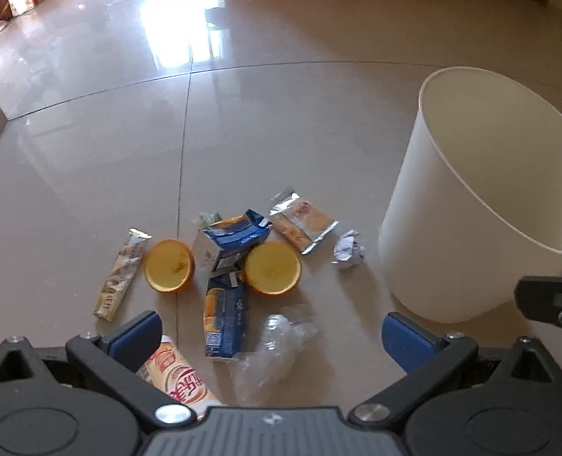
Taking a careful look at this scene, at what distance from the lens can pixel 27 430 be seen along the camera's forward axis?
0.136 feet

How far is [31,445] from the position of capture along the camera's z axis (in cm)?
3.8

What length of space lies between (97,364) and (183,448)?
0.039 meters

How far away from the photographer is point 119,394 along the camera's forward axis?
0.063 metres

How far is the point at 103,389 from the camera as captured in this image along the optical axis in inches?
2.68

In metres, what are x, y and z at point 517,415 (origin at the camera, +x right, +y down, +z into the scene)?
(0.049, 0.038, 0.048)

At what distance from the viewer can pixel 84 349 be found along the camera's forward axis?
0.260 feet

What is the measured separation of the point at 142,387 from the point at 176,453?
24mm

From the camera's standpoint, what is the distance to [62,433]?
0.045m

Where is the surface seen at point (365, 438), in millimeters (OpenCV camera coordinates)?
(16, 39, 52)

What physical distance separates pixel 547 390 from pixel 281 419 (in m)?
0.062

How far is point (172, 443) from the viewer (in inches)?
1.95

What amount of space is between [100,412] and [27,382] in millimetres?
23

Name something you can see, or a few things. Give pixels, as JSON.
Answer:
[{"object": "tiled floor", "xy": [72, 165]}]

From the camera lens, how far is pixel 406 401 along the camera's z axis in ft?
0.205
